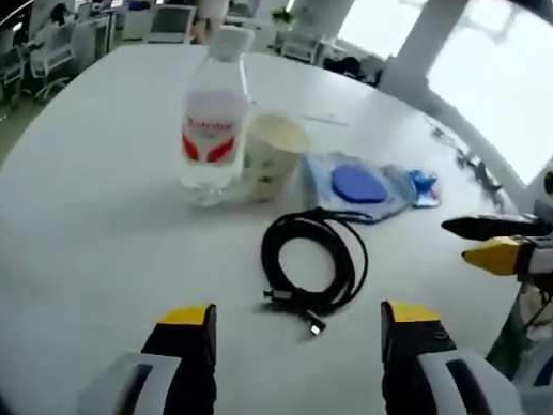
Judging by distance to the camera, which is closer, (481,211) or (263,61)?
(481,211)

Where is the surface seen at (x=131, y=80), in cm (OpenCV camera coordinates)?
(-34.9, -29.7, 39.3)

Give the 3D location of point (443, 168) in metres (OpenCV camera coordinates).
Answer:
(0.548, -0.131, 0.595)

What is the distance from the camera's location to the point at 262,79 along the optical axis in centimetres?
55.9

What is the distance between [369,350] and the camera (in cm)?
18.0

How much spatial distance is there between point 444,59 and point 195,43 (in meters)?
2.724

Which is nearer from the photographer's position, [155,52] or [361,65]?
[155,52]

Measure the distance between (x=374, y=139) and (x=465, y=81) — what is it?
2.307 m

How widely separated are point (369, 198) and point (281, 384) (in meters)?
0.271

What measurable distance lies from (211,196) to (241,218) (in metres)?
0.041

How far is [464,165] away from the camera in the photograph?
0.789 m

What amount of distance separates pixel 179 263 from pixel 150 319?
59 mm

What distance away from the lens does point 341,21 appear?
3071mm

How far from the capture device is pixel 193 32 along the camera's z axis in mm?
1641

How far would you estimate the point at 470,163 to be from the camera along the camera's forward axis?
2.815ft

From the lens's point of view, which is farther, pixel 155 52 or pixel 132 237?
pixel 155 52

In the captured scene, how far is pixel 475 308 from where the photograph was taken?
248 mm

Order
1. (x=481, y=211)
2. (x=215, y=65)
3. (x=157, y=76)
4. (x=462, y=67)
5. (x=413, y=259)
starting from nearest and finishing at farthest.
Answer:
(x=215, y=65) < (x=413, y=259) < (x=157, y=76) < (x=481, y=211) < (x=462, y=67)

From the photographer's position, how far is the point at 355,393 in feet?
0.484

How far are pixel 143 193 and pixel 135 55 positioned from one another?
2.170ft

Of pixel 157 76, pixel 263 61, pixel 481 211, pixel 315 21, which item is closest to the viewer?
pixel 157 76

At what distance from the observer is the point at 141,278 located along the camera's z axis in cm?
16.9

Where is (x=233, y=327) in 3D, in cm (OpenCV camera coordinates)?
(-3.7, 10.0, 16.8)
